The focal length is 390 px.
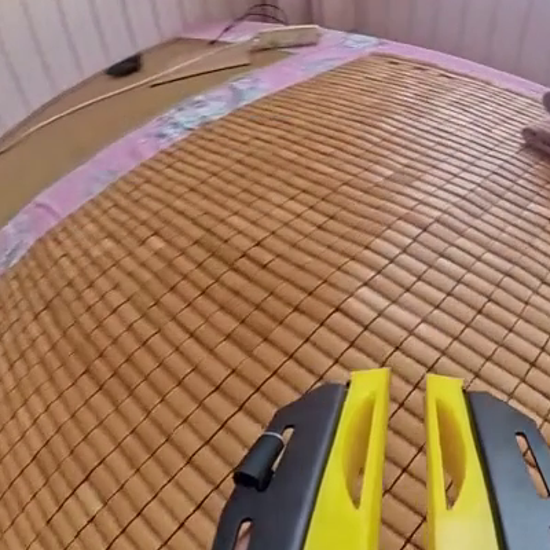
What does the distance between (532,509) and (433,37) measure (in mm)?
1652

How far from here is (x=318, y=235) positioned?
1.589 feet

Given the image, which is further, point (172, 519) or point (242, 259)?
point (242, 259)

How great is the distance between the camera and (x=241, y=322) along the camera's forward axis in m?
0.416

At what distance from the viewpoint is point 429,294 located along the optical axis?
1.256ft

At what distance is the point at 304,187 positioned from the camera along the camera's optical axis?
21.96 inches

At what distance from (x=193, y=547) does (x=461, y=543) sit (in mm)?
297

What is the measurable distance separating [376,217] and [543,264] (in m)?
0.215

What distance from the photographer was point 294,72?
91.7 centimetres

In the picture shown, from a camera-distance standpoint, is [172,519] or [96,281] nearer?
[172,519]

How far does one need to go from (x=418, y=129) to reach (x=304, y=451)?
656 millimetres

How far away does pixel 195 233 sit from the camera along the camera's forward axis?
0.539m

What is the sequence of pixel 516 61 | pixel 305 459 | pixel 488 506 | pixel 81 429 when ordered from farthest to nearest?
pixel 516 61, pixel 81 429, pixel 305 459, pixel 488 506

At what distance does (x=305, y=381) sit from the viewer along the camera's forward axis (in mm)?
348

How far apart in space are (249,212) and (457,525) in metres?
0.509

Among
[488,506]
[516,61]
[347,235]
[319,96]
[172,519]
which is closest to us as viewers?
[488,506]

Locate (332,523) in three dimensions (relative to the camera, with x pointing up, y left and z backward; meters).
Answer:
(-0.048, -0.009, -0.066)

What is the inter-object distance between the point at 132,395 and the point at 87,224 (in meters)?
0.358

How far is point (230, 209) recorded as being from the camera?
0.559 metres

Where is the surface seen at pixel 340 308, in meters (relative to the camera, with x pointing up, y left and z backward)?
(-0.034, -0.065, -0.392)

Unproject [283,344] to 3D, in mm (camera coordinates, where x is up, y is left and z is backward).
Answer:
(-67, -8, -382)

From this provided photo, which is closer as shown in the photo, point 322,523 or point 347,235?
point 322,523

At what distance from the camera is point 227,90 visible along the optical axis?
2.985 ft
